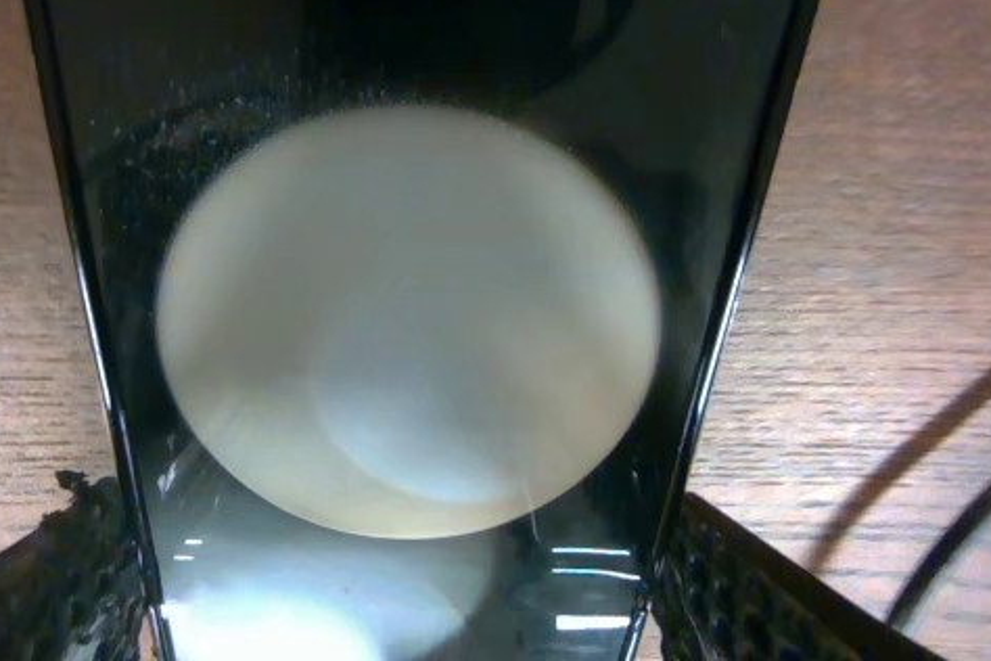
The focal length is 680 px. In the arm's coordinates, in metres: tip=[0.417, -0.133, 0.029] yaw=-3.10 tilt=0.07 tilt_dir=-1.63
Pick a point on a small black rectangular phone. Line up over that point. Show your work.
Small black rectangular phone: pixel (601, 26)
Spot straight below the gripper: (406, 526)
Offset right in the image ≈ 0.018 m
Offset up in the image ≈ 0.066 m
Image right, in the arm's axes = (cos(yaw), sin(yaw)) = (cos(-3.10), sin(-3.10)) = (-0.999, -0.042)
Image up, in the arm's axes = (-sin(yaw), cos(yaw)) = (0.042, -0.999)
Move = offset right × image right + offset up × image up = 0.018 × (-0.999, -0.042) + 0.066 × (0.042, -0.999) = (-0.015, -0.067) m
Goal = tip + move = (0.417, -0.133) + (-0.015, -0.067) = (0.402, -0.200) m
Distance to move = √((-0.015)² + (-0.067)²) = 0.069 m
Already lined up (within 0.02 m)? 0.069 ≥ 0.02, so no
